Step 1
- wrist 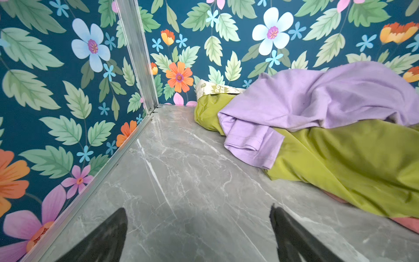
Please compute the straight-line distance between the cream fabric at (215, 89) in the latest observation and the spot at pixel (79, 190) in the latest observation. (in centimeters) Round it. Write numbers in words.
Thirty-seven centimetres
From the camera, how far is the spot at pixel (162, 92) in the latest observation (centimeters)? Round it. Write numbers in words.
Fifty centimetres
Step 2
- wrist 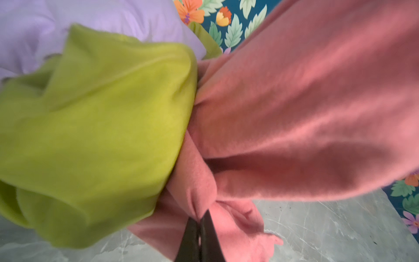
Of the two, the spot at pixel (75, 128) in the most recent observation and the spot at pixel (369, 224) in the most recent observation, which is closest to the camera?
The spot at pixel (75, 128) in the most recent observation
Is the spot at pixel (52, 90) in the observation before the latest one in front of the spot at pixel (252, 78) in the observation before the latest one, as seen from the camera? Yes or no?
Yes
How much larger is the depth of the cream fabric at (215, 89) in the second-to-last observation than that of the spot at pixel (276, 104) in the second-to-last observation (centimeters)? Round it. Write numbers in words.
Eight centimetres
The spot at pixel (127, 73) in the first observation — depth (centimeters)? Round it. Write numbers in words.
Forty-one centimetres
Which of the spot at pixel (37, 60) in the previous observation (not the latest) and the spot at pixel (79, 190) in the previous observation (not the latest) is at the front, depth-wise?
The spot at pixel (37, 60) in the previous observation (not the latest)
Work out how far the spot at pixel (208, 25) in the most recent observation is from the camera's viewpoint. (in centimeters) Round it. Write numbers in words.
Thirty-three centimetres
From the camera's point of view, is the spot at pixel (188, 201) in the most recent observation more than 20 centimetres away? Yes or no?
No
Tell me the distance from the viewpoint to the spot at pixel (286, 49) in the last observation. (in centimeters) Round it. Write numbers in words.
Six centimetres
